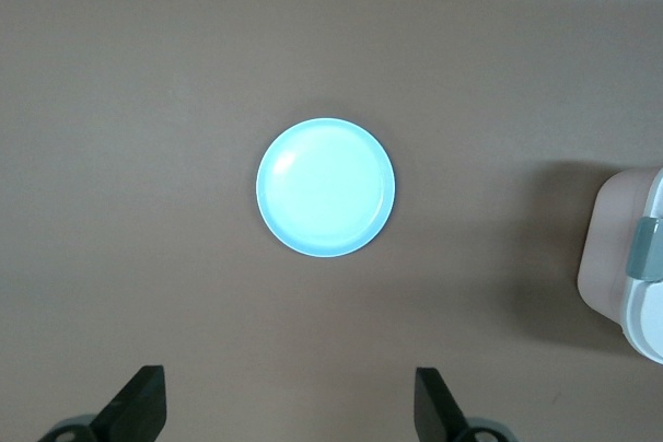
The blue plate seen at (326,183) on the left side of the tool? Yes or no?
No.

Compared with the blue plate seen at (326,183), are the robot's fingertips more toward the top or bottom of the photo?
Bottom.

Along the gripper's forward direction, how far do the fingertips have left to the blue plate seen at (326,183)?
42.6 cm.

